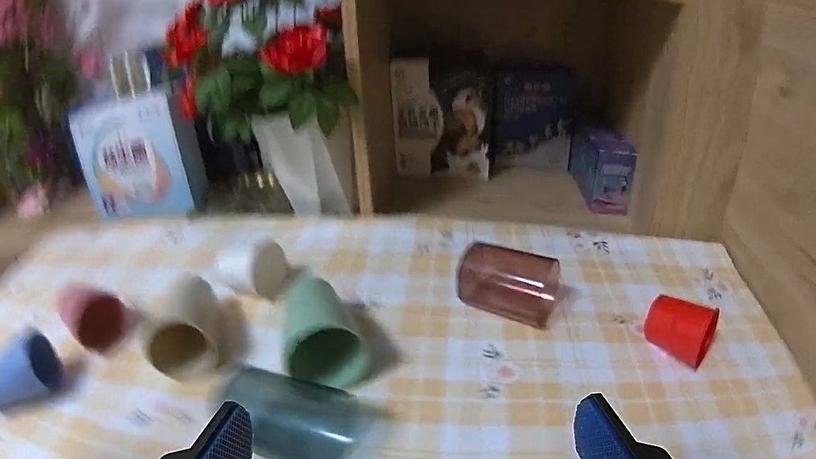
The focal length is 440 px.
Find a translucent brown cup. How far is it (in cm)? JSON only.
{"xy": [514, 285], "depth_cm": 41.9}
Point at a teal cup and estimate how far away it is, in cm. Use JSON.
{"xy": [315, 430], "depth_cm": 28.0}
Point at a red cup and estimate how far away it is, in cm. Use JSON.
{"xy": [681, 327], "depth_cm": 36.4}
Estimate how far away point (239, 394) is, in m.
0.30
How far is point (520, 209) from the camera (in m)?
0.69
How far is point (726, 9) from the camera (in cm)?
36.8
